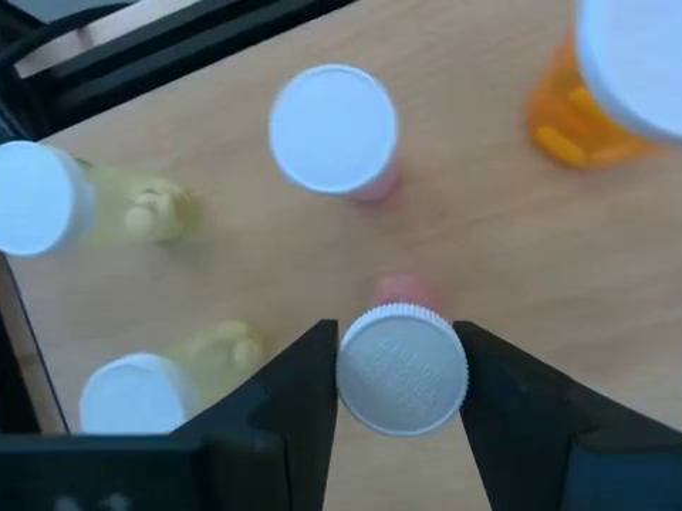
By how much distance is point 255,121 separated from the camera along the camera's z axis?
16.0 cm

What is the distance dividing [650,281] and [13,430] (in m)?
0.28

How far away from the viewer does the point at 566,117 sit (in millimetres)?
133

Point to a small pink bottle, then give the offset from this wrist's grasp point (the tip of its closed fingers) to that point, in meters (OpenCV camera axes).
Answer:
(401, 368), offset (-0.001, 0.003, -0.017)

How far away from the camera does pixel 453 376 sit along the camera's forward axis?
0.297 feet

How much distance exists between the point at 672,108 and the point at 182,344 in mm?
160

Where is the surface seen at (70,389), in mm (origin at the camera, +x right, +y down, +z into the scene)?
(-105, 52, 181)

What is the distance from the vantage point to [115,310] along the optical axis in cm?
17.5

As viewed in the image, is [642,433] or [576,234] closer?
[642,433]

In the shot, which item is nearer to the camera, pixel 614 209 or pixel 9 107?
pixel 614 209

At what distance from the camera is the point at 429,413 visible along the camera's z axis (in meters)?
0.09

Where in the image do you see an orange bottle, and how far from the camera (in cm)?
[671, 77], 7.8 cm

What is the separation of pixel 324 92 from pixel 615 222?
0.10m

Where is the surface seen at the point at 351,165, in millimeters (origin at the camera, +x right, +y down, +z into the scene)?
(2, -18, 94)

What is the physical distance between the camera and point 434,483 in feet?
0.52

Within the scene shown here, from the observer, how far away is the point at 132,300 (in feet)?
0.57

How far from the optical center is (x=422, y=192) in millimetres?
152

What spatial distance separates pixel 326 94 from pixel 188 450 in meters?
0.08

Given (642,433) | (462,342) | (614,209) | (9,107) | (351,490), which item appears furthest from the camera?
(9,107)
